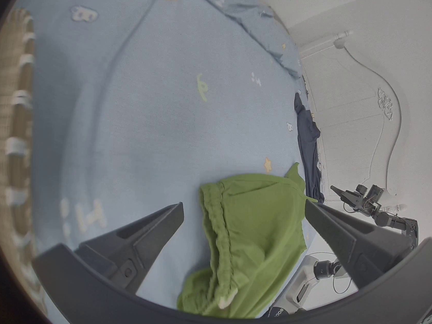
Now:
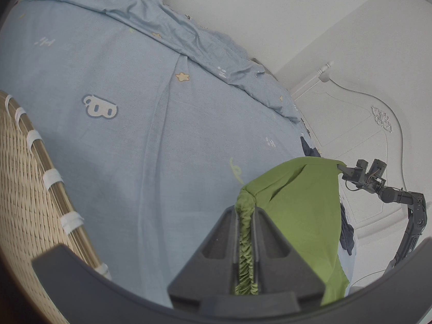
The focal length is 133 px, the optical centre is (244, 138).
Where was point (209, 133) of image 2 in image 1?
[183, 45]
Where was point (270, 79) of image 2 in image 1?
[278, 26]
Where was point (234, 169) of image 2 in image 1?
[200, 84]
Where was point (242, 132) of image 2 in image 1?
[223, 57]
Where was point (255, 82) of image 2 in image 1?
[256, 20]
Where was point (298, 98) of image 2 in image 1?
[306, 57]
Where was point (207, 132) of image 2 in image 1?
[180, 44]
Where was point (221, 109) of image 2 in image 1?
[204, 30]
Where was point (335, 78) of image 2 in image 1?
[350, 48]
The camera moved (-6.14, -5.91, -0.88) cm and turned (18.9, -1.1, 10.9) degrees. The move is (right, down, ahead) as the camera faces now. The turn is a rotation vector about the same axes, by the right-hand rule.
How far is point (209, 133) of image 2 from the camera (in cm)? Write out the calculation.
Match in image 1: (183, 45)
Lens distortion: too large to triangulate
Estimated depth ~ 24.0 cm
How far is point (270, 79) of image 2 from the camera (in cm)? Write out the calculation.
Match in image 1: (278, 26)
Lens distortion: too large to triangulate
Estimated depth ~ 71.5 cm
